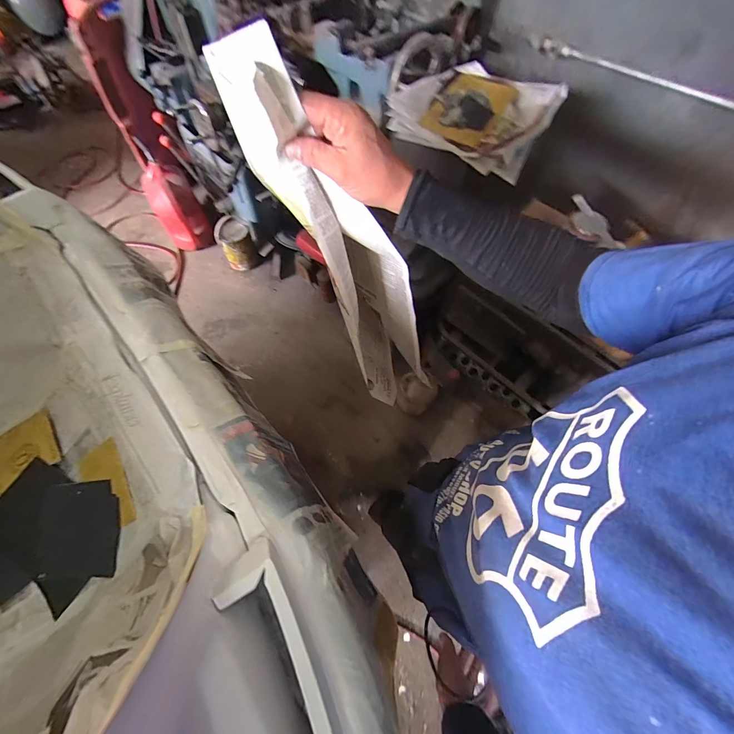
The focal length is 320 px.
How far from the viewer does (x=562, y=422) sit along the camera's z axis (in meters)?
0.26

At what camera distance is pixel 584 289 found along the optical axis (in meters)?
0.31

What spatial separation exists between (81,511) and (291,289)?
1378 millimetres

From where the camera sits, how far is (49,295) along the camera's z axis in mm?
600

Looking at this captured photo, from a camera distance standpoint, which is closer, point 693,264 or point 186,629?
point 693,264

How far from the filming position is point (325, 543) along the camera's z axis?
482 millimetres

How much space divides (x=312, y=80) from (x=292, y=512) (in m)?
1.41

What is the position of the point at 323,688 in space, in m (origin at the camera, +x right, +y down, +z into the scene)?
(-0.051, 0.373, 0.367)

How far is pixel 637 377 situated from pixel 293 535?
438 millimetres

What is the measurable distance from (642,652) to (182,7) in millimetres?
1795

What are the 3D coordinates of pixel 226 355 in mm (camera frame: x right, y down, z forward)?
(-702, -57, 1573)

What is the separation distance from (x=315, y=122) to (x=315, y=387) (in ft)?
4.11

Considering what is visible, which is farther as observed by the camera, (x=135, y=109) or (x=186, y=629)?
(x=135, y=109)

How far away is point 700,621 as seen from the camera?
0.382ft

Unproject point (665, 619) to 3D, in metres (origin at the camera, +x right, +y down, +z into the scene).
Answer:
(0.121, 0.102, 0.128)

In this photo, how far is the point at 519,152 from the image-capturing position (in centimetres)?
66.0

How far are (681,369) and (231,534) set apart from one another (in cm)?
50.6

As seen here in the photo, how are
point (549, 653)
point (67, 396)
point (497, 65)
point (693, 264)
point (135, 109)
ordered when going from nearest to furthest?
1. point (549, 653)
2. point (693, 264)
3. point (67, 396)
4. point (497, 65)
5. point (135, 109)

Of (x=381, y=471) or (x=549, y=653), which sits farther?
(x=381, y=471)

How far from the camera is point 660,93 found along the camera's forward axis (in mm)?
888

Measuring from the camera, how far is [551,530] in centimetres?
19.4

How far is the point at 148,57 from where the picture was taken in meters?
1.33

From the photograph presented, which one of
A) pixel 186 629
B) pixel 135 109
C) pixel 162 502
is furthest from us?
pixel 135 109
